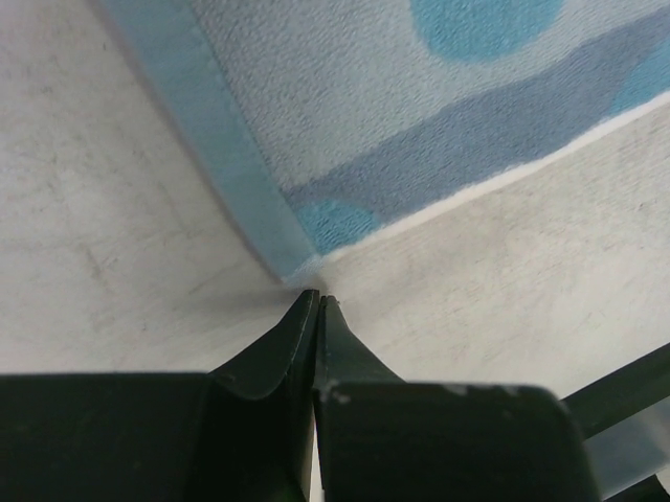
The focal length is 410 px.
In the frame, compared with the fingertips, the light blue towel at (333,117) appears higher.
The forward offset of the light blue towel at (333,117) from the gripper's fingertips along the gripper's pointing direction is 2 centimetres.
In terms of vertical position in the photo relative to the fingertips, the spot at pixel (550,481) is further down.
